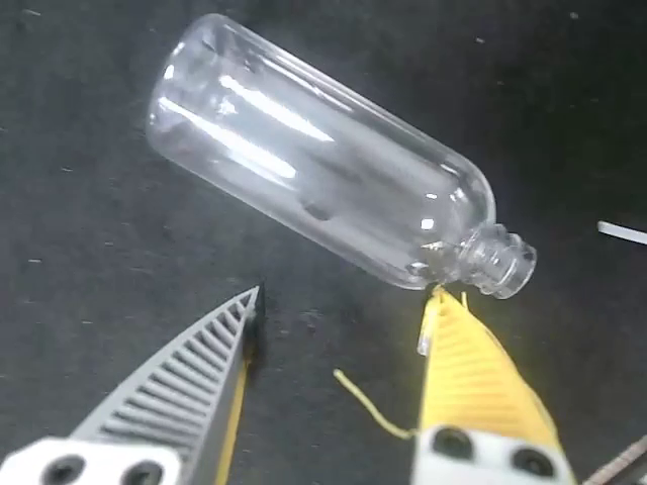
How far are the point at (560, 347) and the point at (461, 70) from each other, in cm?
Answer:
10.2 centimetres
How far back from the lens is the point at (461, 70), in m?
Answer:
0.143 metres
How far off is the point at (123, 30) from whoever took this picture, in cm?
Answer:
16.1 centimetres
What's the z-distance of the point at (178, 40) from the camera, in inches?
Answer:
6.2 inches
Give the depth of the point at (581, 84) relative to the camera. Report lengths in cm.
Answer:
13.7 centimetres
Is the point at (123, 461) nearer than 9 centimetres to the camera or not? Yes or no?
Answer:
yes
